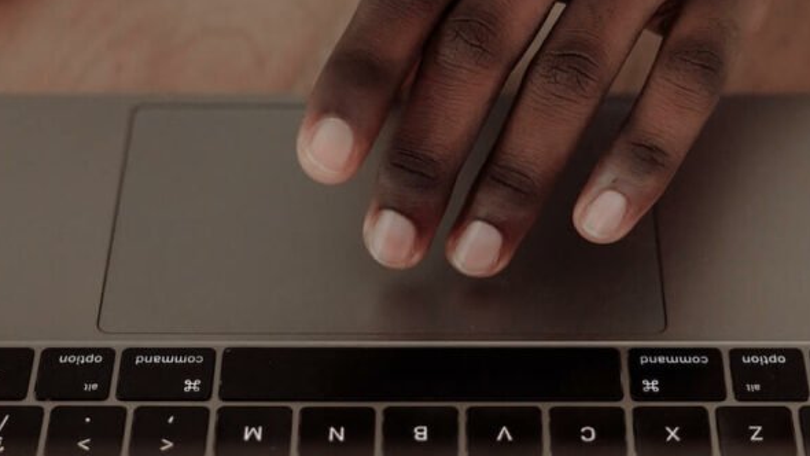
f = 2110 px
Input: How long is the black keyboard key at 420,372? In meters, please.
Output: 0.091 meters
